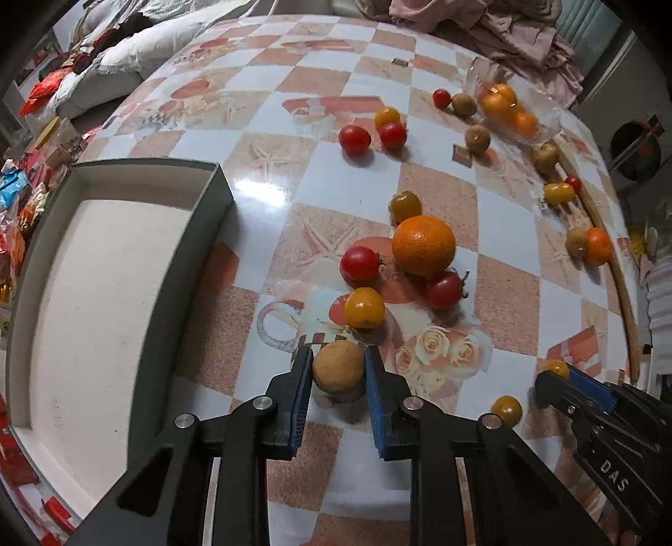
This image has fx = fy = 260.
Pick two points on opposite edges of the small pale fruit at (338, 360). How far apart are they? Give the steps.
True size ≈ 2.4 cm
Edge pixels: (338, 340), (338, 394)
Size in the image = 394 − 340 = 54 px
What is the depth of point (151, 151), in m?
0.17
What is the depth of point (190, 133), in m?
0.18
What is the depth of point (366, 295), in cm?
13.4
